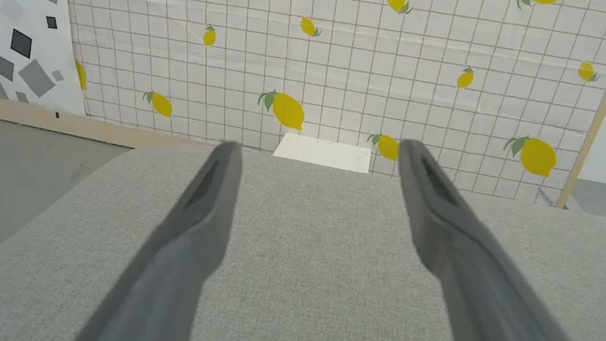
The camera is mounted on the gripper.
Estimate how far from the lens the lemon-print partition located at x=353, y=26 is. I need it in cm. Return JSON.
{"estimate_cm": 82.9}
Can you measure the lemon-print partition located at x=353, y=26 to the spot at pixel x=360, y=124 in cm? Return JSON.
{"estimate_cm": 22.8}
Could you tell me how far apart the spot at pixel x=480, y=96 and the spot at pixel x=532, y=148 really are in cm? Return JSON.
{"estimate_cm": 17.0}
